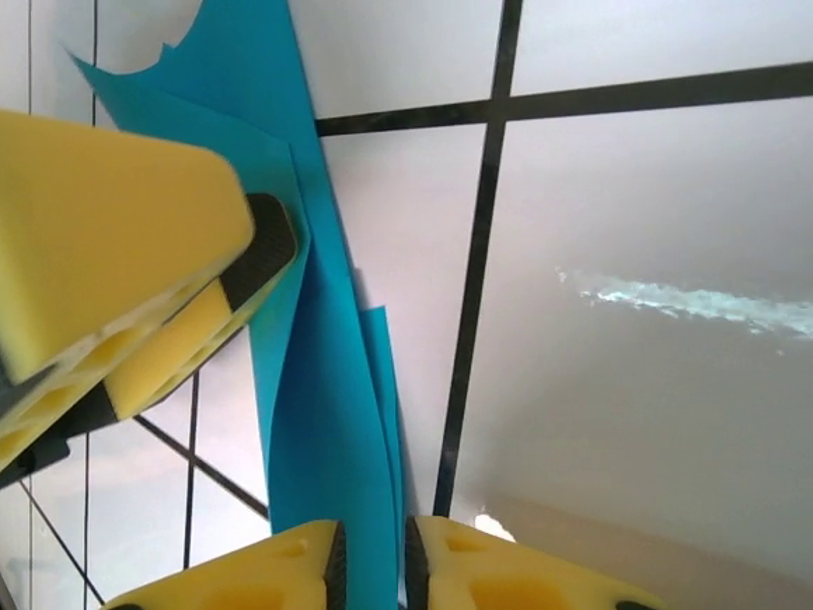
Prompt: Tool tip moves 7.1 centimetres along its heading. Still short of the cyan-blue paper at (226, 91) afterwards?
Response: yep

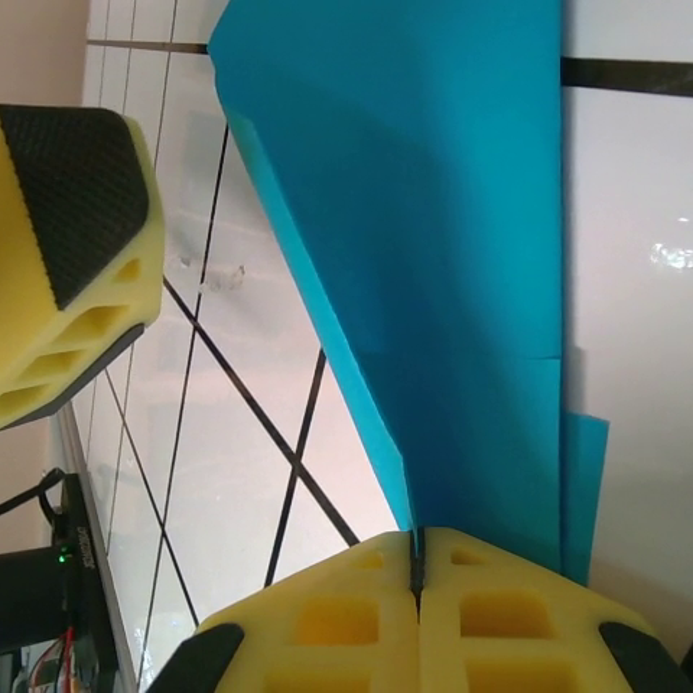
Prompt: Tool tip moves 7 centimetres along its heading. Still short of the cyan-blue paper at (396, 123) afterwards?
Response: nope

